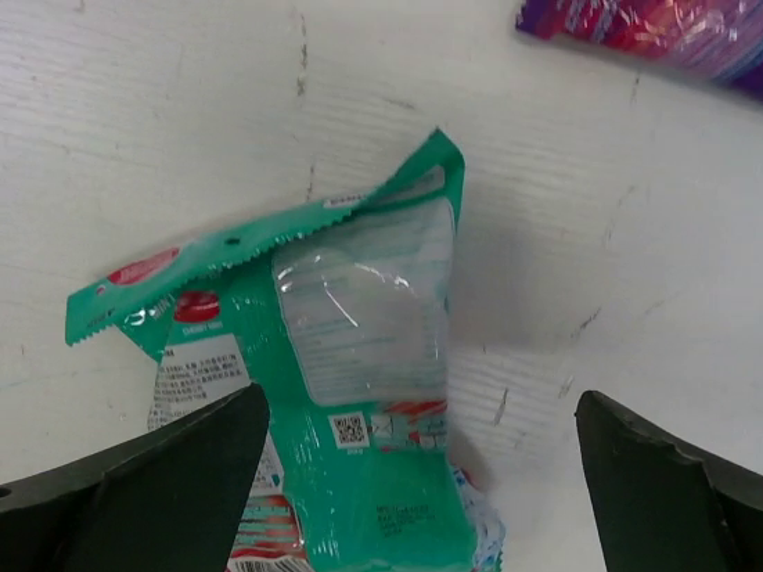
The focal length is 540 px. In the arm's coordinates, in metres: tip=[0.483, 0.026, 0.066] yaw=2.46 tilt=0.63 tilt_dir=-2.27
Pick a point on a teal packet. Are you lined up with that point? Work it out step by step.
Teal packet: pixel (315, 301)
Going straight down, the gripper lands at: (421, 388)
Gap right in the image ~ -0.033 m
Gap up in the image ~ 0.023 m
Image right, in the arm's axes = (cos(yaw), sin(yaw)) = (cos(2.46), sin(2.46)) = (-0.777, 0.630)
Image up, in the arm's axes = (-sin(yaw), cos(yaw)) = (-0.630, -0.777)
Move = gap right * image right + gap up * image up = -0.033 * (-0.777, 0.630) + 0.023 * (-0.630, -0.777) = (0.011, -0.039) m
New position = tip + move = (0.483, 0.026) + (0.011, -0.039) = (0.494, -0.013) m
Distance to move = sqrt(0.011**2 + (-0.039)**2) = 0.041 m
Lined up (within 0.02 m)? 0.041 >= 0.02, so no
